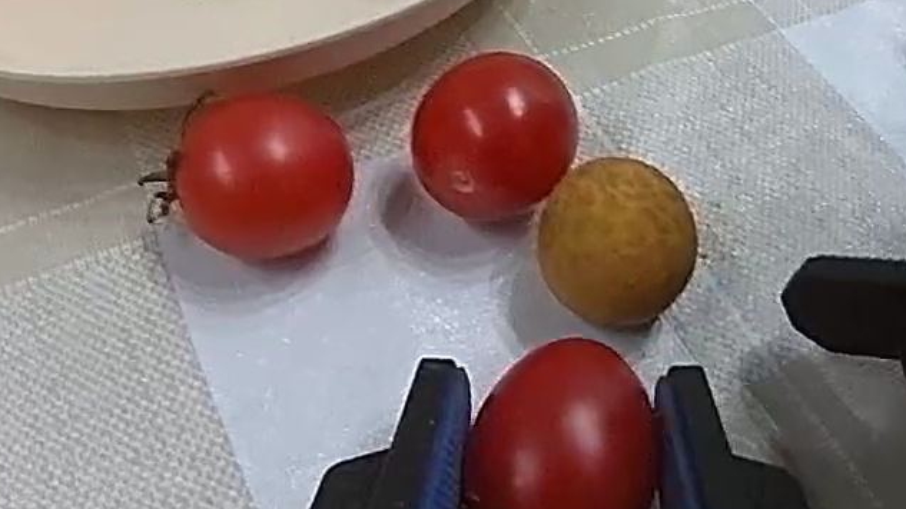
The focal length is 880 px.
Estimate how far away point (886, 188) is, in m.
0.196
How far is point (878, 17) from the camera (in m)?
0.242
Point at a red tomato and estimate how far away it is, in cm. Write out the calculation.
Pixel: (491, 137)
Opposite edges: (494, 53), (494, 220)
Size in pixels = 220 - 53 = 167 px
Actual size ≈ 3.2 cm
Depth = focal length * actual size / size in pixels = 880 * 3.2 / 167 = 16.9 cm
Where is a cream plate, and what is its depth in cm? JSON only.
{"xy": [149, 9], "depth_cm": 20.5}
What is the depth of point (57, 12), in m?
0.200
